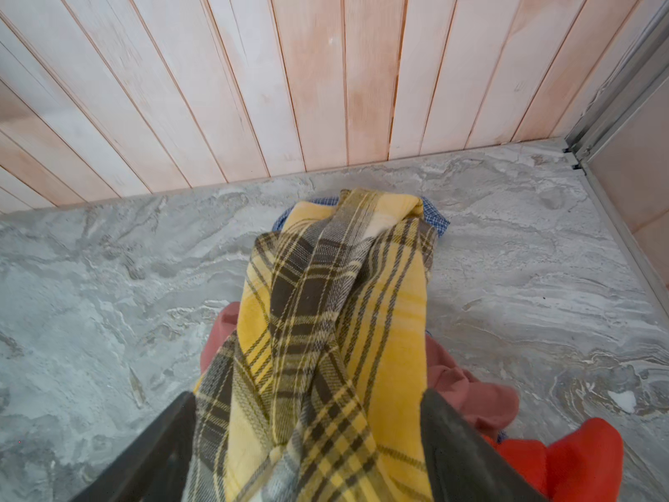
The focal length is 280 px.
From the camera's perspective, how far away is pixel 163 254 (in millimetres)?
403

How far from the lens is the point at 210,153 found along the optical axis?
1.386 feet

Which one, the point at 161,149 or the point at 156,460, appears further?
the point at 161,149

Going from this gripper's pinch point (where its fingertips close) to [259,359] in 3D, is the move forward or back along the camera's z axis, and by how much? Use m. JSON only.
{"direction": "forward", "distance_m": 0.059}

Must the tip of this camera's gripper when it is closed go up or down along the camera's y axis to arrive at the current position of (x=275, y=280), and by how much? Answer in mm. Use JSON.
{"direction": "up", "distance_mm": 31}

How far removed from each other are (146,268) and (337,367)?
0.382 m

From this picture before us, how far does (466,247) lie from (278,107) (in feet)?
0.995

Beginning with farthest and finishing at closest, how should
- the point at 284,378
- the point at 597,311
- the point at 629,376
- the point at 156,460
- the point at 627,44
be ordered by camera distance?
the point at 627,44, the point at 597,311, the point at 629,376, the point at 284,378, the point at 156,460

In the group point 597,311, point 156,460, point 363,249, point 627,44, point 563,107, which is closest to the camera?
point 156,460

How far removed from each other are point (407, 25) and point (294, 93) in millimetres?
146

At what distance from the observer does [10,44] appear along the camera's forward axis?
276 mm

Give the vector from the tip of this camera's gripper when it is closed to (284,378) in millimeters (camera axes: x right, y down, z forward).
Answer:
(-16, 12, 48)

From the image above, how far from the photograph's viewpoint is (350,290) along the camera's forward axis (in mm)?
167

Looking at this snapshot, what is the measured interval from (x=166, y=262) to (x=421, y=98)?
422mm

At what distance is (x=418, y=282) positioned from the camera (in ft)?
0.559

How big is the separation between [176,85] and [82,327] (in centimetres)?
33.7

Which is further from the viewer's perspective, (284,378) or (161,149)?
(161,149)

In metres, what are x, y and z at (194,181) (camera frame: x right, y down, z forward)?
(-0.245, -0.113, 0.465)

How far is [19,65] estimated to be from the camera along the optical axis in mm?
294

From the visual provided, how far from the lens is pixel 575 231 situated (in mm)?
375

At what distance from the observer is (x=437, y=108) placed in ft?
1.316

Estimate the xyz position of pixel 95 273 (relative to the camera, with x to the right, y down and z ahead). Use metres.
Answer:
(-0.368, 0.033, 0.397)

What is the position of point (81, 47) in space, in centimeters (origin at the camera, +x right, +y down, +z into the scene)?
(-28.8, -21.8, 28.8)

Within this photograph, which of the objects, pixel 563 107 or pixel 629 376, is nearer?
pixel 629 376

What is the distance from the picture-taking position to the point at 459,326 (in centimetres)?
33.5

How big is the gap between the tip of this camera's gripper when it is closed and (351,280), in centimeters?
8.1

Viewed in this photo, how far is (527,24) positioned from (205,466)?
47.6cm
